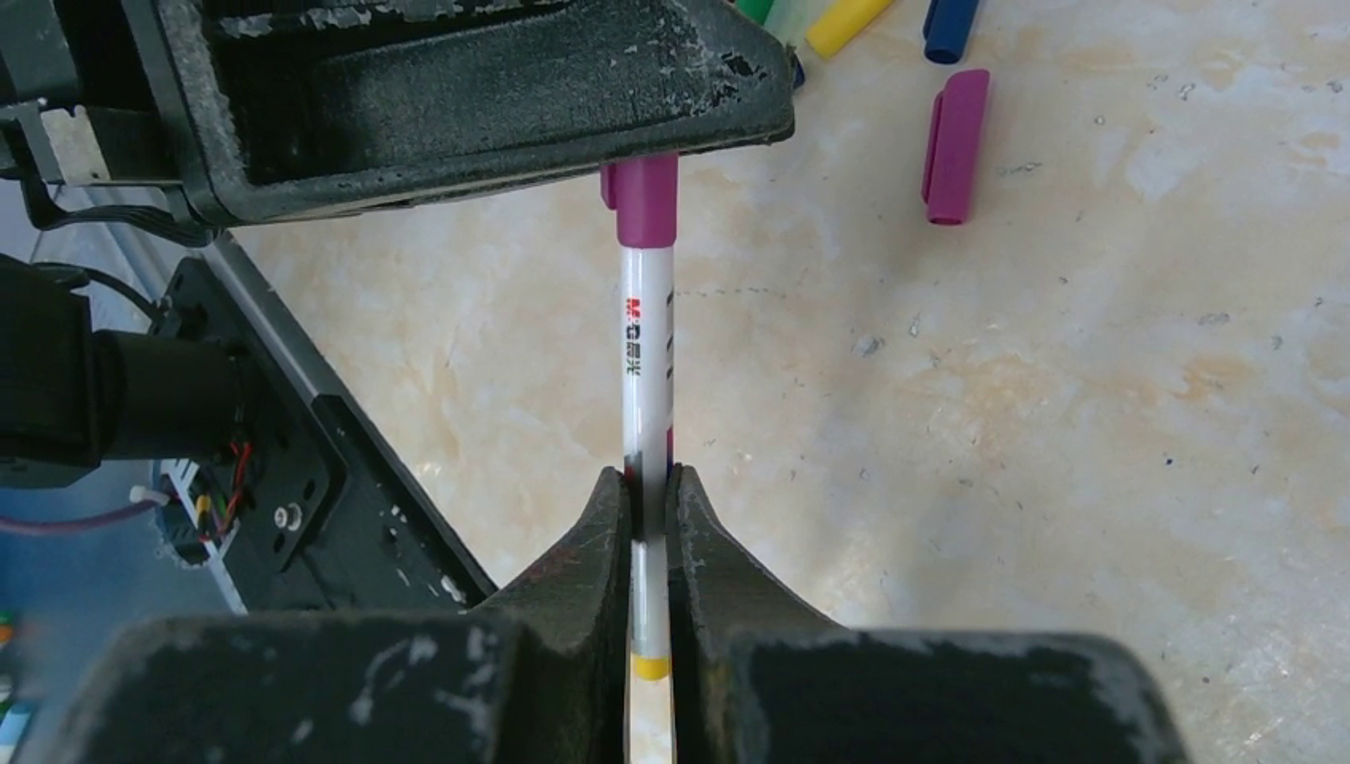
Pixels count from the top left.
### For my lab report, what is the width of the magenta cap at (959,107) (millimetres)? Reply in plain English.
Measured across, the magenta cap at (959,107) comes to 14 millimetres.

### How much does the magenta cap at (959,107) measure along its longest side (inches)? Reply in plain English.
In real life, the magenta cap at (959,107) is about 1.7 inches long.

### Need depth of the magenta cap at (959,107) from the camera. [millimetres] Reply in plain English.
From the lens, the magenta cap at (959,107) is about 191 millimetres away.

